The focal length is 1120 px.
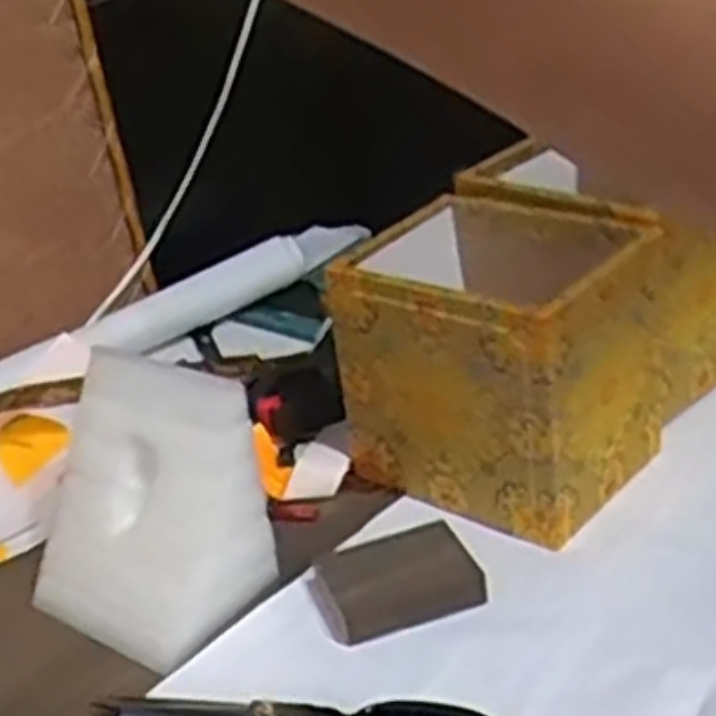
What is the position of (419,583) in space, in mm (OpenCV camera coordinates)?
(41, 149, 739)

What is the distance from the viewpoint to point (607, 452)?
2.637ft

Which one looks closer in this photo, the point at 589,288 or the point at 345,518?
the point at 589,288

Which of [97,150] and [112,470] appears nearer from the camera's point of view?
[112,470]

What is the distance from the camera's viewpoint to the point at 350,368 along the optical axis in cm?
84.1

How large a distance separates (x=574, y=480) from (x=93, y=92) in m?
0.613

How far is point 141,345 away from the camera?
112.3cm

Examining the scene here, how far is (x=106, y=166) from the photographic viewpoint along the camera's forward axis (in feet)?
3.700

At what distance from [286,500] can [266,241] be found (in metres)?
0.389

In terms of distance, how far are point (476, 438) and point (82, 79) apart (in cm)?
55.6

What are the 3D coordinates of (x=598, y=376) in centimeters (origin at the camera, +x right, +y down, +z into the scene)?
(16.1, 1.3, 76.8)

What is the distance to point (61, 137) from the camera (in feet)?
3.507

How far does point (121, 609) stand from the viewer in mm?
747

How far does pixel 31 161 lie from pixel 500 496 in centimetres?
55.2

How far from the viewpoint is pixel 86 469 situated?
78.9 cm

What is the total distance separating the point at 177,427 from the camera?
0.736 meters

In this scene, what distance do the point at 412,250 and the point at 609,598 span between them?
32.4 centimetres

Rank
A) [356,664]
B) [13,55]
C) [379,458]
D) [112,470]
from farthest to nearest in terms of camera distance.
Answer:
[13,55], [379,458], [112,470], [356,664]

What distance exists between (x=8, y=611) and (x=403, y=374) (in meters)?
0.333

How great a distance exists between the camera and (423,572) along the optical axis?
74.2 centimetres

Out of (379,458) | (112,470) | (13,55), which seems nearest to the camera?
(112,470)

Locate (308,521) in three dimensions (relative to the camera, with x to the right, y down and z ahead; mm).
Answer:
(-37, 123, 840)
